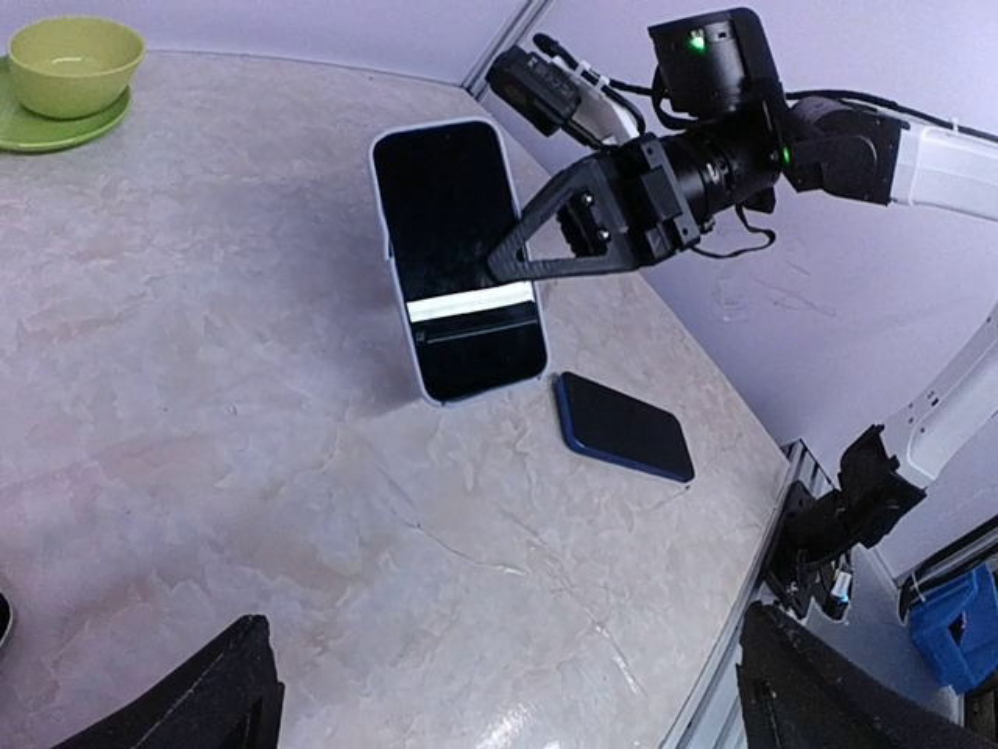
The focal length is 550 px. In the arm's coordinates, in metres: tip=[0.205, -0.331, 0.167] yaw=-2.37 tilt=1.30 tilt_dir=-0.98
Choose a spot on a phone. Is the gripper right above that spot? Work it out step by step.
Phone: pixel (608, 425)
Going straight down, the gripper lands at: (298, 725)
Offset right in the image ≈ 0.193 m
Offset up in the image ≈ 0.241 m
Image right, in the arm's axes = (cos(yaw), sin(yaw)) = (cos(-2.37), sin(-2.37)) = (-0.717, -0.697)
Image up, in the arm's axes = (-sin(yaw), cos(yaw)) = (0.697, -0.717)
Move = offset right × image right + offset up × image up = 0.193 × (-0.717, -0.697) + 0.241 × (0.697, -0.717) = (0.030, -0.307) m
New position = tip + move = (0.205, -0.331) + (0.030, -0.307) = (0.235, -0.638) m
Distance to move = √(0.030² + (-0.307)²) = 0.308 m
Lined up (within 0.02 m)? 0.308 ≥ 0.02, so no
